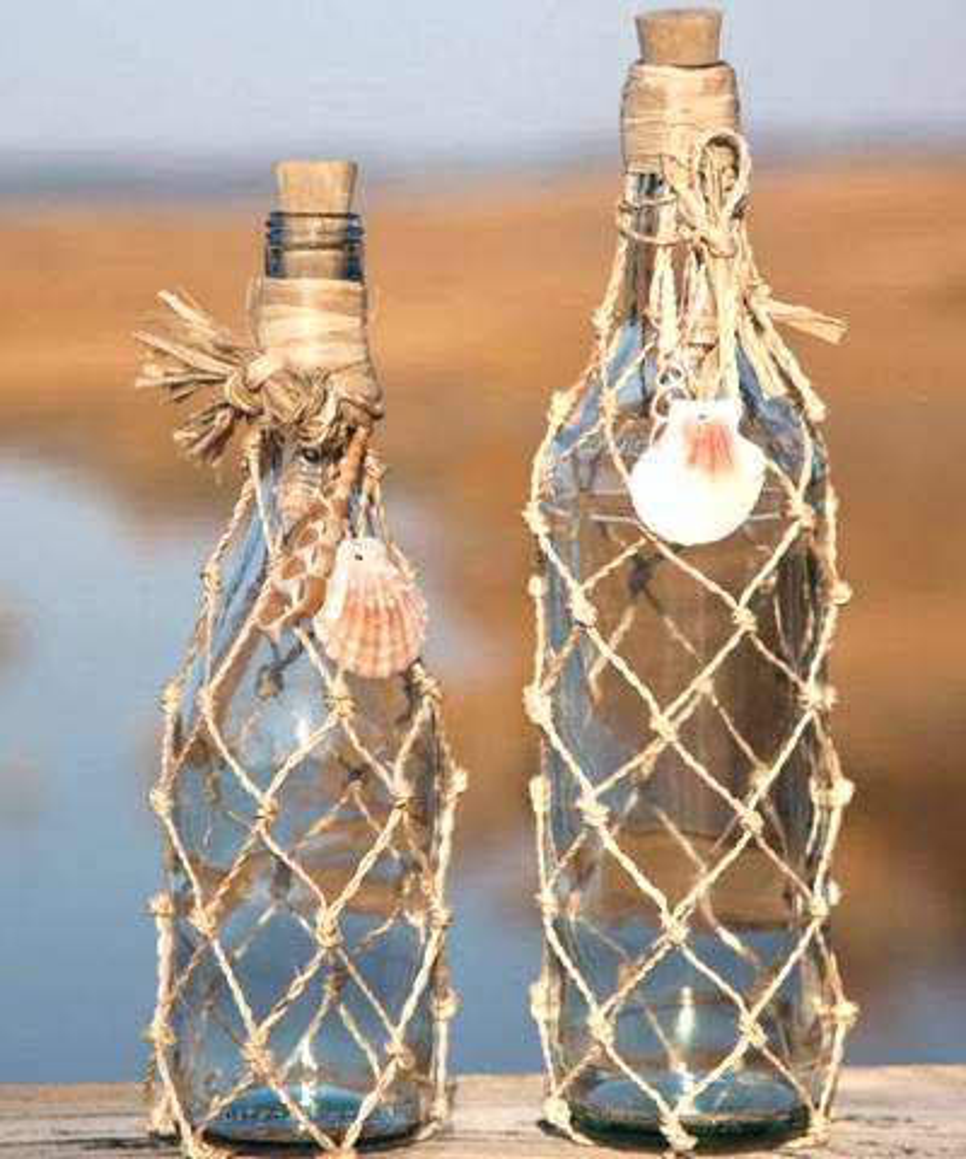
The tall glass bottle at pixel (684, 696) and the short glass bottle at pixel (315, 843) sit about 10.9 cm from each other.
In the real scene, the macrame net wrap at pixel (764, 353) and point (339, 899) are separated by 19.1 cm, point to point.
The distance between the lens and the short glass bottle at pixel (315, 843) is 71.7 cm.
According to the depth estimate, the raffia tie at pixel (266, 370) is 70.8 cm from the camera.
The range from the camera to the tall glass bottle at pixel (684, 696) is 70.9 cm.
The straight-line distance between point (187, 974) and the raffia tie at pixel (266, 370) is 16.6 cm.
